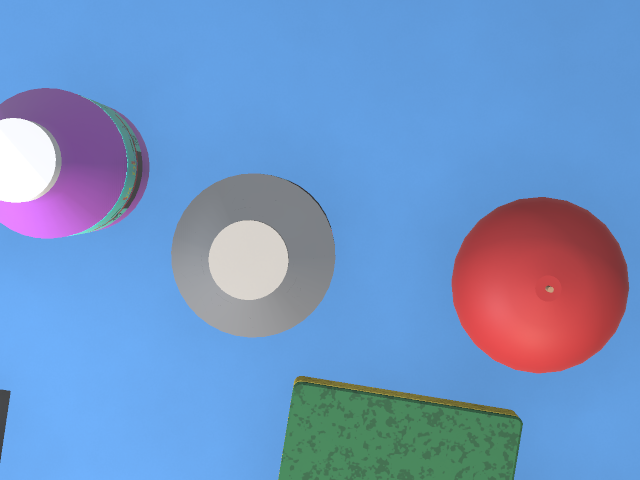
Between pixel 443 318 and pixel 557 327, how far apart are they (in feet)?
0.272

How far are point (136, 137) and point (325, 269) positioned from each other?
5.60 inches

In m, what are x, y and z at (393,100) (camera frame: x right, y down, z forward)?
(0.034, -0.064, 1.000)

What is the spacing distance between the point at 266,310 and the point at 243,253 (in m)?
0.044

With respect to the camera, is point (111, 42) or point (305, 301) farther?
point (111, 42)

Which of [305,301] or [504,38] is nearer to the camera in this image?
[305,301]

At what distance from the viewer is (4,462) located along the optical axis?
100.5 centimetres

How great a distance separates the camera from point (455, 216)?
100.2cm

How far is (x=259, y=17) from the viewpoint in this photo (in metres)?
1.000

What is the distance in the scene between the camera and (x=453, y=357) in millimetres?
1003

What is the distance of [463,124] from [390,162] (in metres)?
0.038

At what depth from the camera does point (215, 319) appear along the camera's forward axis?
0.865m

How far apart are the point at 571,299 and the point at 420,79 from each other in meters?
0.136

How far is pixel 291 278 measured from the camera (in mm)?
843

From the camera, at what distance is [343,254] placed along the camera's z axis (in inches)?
39.46

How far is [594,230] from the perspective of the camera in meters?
0.945

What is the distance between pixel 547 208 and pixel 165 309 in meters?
0.185

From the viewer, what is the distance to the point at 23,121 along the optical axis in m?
0.770

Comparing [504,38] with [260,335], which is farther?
[504,38]

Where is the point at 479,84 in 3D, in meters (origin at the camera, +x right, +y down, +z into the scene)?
(0.074, -0.072, 1.000)

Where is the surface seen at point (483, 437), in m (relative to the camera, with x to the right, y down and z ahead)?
(0.073, 0.088, 0.969)

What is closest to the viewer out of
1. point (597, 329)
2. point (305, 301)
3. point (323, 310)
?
point (305, 301)

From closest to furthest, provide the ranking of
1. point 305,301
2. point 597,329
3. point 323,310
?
point 305,301, point 597,329, point 323,310
